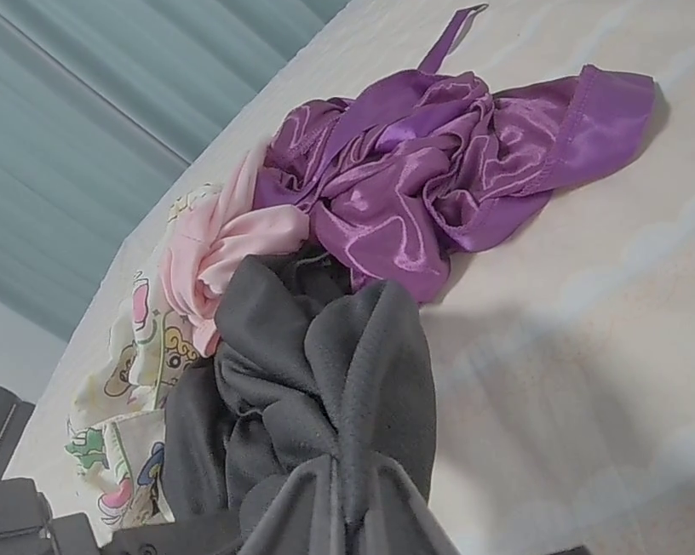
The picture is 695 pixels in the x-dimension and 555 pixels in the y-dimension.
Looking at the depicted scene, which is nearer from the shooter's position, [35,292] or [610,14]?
[610,14]

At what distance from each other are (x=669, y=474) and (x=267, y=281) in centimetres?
17.8

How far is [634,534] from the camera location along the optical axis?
0.364 feet

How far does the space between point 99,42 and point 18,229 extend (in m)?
1.151

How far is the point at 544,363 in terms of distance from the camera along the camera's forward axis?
0.168 m

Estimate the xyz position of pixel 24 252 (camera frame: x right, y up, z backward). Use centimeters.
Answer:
(-173.5, 10.3, -203.2)

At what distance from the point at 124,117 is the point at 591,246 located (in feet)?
5.989

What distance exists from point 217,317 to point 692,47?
0.284 m

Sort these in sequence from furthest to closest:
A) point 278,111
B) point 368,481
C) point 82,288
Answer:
point 82,288, point 278,111, point 368,481

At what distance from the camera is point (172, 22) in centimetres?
134.1

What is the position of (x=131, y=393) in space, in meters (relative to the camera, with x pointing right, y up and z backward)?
(-0.160, -0.089, -0.306)

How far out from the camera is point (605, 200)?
183 millimetres

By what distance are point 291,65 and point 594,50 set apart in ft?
3.191

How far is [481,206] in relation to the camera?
205mm

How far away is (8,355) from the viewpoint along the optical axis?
2.180 meters

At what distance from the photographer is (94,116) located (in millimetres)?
1561

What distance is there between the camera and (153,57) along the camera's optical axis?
1424 mm

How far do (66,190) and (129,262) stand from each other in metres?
1.017

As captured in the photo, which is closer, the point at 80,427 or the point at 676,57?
the point at 676,57

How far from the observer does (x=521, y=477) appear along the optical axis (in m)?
0.150

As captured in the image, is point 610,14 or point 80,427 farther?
point 80,427

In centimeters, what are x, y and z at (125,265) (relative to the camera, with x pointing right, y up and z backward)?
(-63.5, 2.7, -118.1)

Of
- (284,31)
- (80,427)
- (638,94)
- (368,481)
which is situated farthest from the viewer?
(284,31)
